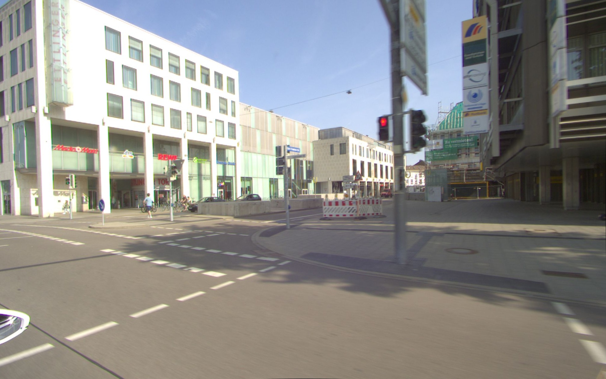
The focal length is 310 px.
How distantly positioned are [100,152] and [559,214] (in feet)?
130

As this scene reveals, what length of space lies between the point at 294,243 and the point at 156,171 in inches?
1501

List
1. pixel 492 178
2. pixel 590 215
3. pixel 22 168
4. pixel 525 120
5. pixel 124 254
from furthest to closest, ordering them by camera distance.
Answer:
pixel 492 178, pixel 22 168, pixel 590 215, pixel 525 120, pixel 124 254

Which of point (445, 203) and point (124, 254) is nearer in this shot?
point (124, 254)

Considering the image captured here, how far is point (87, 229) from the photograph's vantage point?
568 inches

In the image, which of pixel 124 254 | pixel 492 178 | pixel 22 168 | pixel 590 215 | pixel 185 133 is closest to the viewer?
pixel 124 254

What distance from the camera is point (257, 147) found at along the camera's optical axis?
59.9m

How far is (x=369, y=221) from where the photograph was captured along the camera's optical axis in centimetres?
1570

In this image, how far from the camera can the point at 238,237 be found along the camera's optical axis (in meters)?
11.8

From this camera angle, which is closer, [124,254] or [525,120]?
[124,254]

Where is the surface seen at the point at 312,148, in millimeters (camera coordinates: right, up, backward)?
(2388, 11221, -77718)

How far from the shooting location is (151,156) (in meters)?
38.3

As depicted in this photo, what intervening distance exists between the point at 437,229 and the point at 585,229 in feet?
15.7

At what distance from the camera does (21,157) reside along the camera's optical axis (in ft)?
103

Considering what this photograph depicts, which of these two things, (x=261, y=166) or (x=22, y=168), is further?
(x=261, y=166)

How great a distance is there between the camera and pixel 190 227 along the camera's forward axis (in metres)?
15.1

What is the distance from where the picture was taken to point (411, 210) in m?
24.6

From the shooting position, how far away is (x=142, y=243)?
34.2 feet

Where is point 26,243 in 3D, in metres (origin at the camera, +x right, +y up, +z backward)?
(-9.02, -1.53, -10.11)

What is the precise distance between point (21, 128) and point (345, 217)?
34.6 meters

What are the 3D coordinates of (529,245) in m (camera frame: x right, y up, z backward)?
(6.13, -1.30, -8.40)

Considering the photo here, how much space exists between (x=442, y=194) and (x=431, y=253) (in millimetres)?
35035

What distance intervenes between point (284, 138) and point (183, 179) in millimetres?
29863
